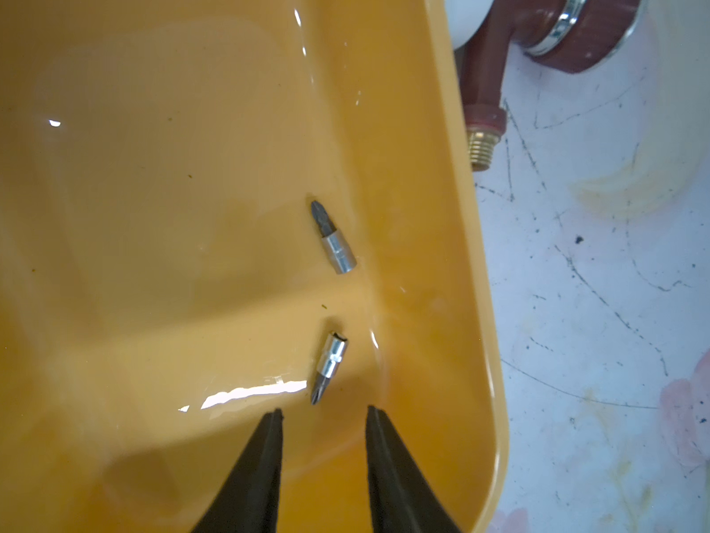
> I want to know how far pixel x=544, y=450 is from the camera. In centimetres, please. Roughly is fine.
Around 22 centimetres.
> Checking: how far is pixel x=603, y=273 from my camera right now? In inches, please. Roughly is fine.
Around 8 inches.
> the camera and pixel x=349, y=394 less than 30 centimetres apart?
Yep.
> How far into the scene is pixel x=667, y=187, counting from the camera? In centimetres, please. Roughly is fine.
Around 22 centimetres.
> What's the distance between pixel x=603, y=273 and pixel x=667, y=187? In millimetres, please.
Around 70 millimetres.
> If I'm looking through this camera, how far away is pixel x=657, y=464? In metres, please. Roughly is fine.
Around 0.26 metres.
